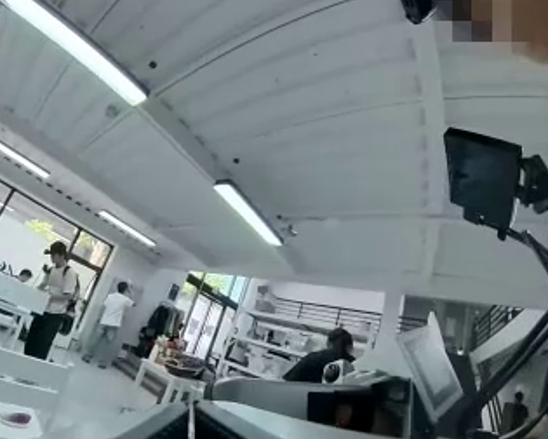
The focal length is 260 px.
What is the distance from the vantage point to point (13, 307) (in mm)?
1551

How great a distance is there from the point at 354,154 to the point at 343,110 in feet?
1.32

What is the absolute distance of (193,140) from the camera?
242.7 centimetres

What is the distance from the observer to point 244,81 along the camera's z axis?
6.181 ft

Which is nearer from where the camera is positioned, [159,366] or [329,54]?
[329,54]

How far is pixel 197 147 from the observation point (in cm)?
246.5

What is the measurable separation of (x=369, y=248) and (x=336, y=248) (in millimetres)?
404

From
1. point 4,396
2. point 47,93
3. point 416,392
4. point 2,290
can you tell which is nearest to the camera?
point 416,392

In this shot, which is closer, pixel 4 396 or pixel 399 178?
pixel 4 396

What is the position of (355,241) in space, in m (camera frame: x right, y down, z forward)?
(0.950, 0.235, 3.158)

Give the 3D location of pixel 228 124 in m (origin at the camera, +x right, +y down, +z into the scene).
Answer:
(-0.357, -0.825, 2.250)

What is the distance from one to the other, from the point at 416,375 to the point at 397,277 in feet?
12.15

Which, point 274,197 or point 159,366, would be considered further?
point 274,197

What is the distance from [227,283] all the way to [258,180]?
223.4 cm

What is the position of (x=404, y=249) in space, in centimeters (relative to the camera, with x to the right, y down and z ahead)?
(148.4, 30.3, 302.5)

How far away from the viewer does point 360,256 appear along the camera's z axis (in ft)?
11.12

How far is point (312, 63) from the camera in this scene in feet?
5.54

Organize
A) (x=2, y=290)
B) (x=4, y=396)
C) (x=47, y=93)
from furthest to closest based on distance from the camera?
(x=47, y=93) > (x=2, y=290) > (x=4, y=396)

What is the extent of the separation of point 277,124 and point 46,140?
2848 mm

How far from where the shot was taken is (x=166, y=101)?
6.989 ft

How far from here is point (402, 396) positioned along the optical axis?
0.493 ft

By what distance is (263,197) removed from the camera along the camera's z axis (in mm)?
2961

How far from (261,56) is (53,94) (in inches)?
81.44
